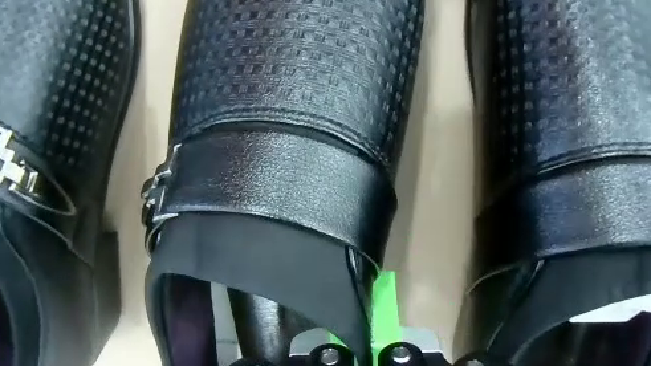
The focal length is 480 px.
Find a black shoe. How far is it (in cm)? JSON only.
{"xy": [269, 208], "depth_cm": 10.9}
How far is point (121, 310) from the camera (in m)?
0.232
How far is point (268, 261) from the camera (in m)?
0.104
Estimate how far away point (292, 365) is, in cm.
10.0
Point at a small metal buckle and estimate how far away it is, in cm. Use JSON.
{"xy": [21, 179], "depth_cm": 13.5}
